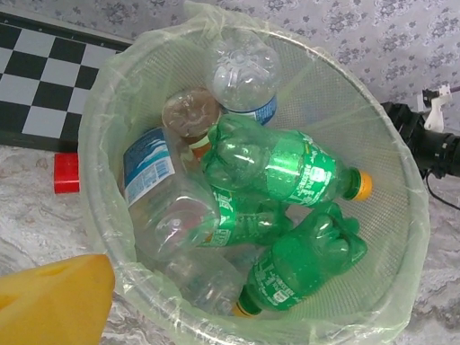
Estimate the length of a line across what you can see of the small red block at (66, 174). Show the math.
Physical size ≈ 5.1 cm
Endpoints: (66, 153), (66, 192)
Apparent size = 192 − 153 = 39 px
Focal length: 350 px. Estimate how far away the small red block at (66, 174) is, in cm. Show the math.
Distance = focal length × physical size ÷ apparent size = 350 × 5.1 ÷ 39 = 45.8 cm
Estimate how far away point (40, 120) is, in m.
0.436
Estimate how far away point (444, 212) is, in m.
0.729
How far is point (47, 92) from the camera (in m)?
0.454
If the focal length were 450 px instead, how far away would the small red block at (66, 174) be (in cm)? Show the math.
Distance = focal length × physical size ÷ apparent size = 450 × 5.1 ÷ 39 = 58.8 cm
